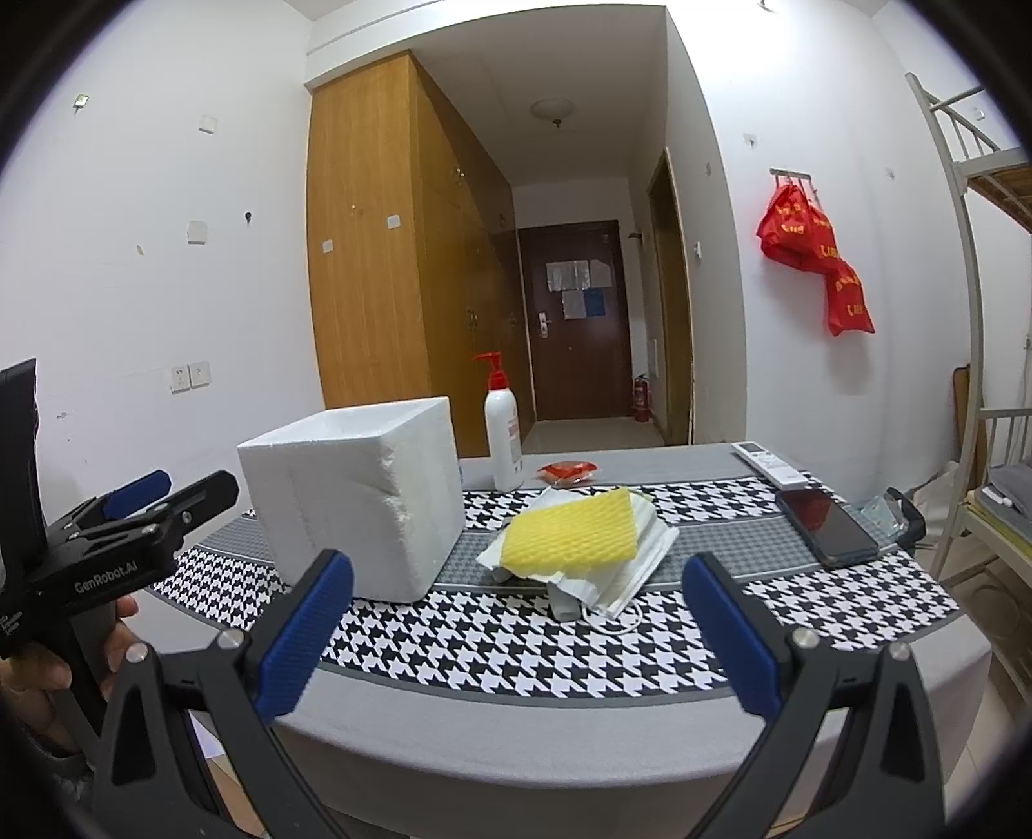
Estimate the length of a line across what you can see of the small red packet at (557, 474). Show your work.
Physical size ≈ 8.7 cm
Edge pixels: (537, 474), (593, 474)
Apparent size = 593 − 537 = 56 px
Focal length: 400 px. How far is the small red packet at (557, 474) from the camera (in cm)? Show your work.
Depth = focal length × physical size / apparent size = 400 × 8.7 / 56 = 62.1 cm
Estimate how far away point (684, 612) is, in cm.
28.2
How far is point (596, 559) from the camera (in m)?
0.297
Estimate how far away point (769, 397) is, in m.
1.282
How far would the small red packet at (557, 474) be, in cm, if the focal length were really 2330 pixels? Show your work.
Depth = focal length × physical size / apparent size = 2330 × 8.7 / 56 = 362.0 cm
